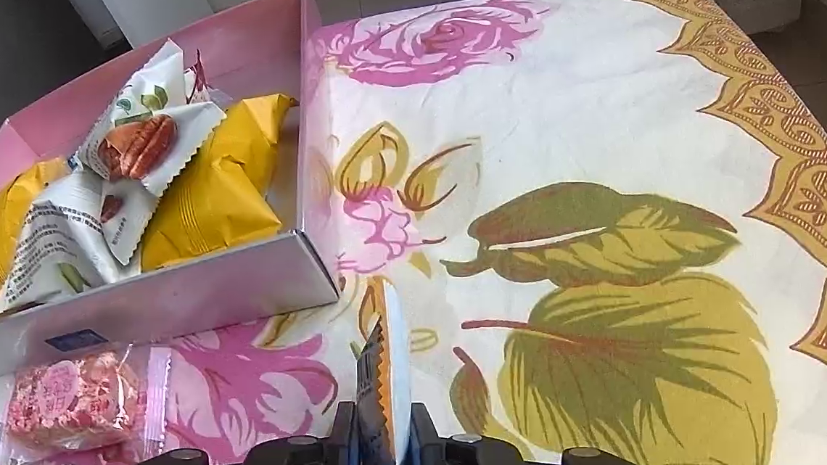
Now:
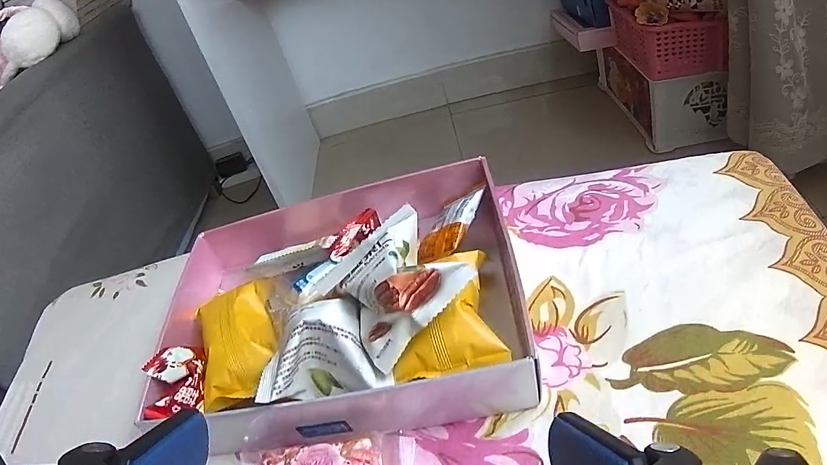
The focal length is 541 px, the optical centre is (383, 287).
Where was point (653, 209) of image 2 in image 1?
[535, 36]
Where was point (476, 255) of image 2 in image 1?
[276, 100]
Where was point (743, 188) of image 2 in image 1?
[665, 18]
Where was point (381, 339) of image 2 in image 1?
[115, 218]
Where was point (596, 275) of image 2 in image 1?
[444, 117]
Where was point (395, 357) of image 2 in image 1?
[133, 241]
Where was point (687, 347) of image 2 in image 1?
[568, 215]
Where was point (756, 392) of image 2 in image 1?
[674, 289]
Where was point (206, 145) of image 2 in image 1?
[96, 34]
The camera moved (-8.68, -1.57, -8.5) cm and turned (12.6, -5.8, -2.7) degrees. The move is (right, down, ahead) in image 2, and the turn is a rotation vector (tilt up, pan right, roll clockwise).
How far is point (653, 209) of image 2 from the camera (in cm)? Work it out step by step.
In image 1: (535, 36)
Lens distortion: too large to triangulate
Estimated depth ≈ 37.7 cm
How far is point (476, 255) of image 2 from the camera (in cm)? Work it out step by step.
In image 1: (276, 100)
Lens distortion: too large to triangulate
Estimated depth ≈ 36.1 cm
